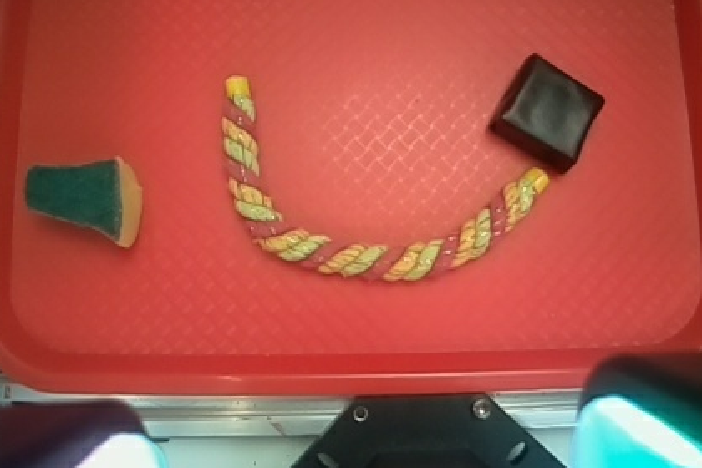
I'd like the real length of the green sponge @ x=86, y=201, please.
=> about 0.057m
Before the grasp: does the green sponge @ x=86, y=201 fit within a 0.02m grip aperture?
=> no
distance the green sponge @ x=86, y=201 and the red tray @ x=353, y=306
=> about 0.143m
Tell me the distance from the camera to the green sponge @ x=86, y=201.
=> about 0.268m
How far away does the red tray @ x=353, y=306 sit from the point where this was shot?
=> about 0.284m
